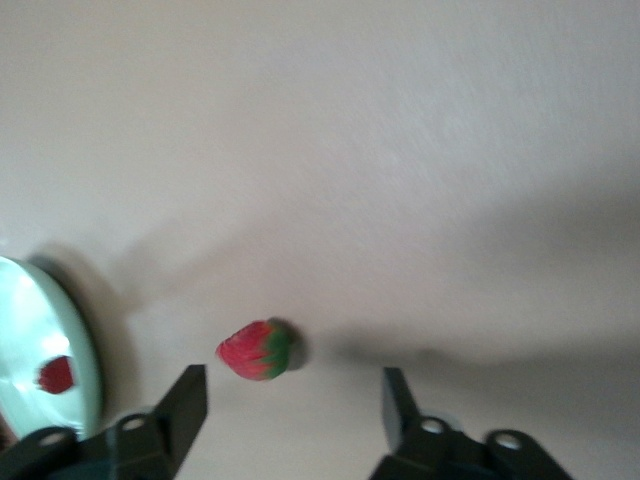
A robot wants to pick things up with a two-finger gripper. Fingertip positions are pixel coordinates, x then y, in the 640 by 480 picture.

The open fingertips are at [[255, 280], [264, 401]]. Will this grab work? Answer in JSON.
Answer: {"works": true}

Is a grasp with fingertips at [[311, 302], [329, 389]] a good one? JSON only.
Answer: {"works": false, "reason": "misses"}

